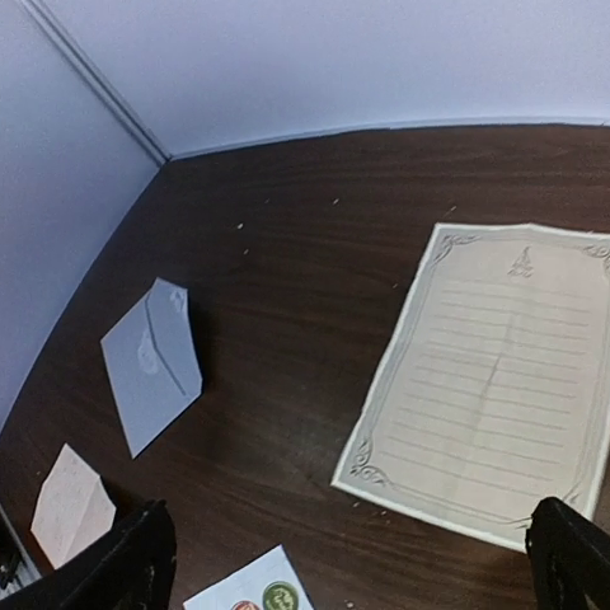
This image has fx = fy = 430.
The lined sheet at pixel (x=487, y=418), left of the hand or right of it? Right.
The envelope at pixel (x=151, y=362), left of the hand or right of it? Left.
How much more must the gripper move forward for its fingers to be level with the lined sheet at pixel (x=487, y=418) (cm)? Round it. ~17 cm.
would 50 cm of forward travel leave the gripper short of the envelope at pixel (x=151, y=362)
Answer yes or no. No.
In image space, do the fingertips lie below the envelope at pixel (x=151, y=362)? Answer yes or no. Yes.
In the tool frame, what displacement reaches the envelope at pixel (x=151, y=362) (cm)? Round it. 23 cm left, 17 cm down, 34 cm forward.
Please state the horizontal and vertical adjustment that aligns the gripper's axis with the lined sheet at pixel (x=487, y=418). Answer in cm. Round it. 10 cm right, 10 cm down.
